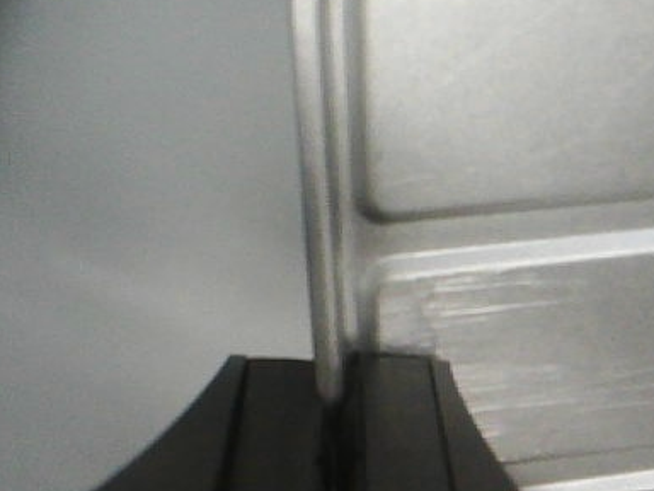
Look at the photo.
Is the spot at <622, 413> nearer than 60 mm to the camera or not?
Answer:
No.
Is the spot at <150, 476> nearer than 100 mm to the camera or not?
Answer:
Yes.
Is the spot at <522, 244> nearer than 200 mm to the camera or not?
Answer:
Yes.
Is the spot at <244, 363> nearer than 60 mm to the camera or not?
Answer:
No.
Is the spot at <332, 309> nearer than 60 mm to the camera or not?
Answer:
No.
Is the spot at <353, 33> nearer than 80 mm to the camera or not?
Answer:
No.
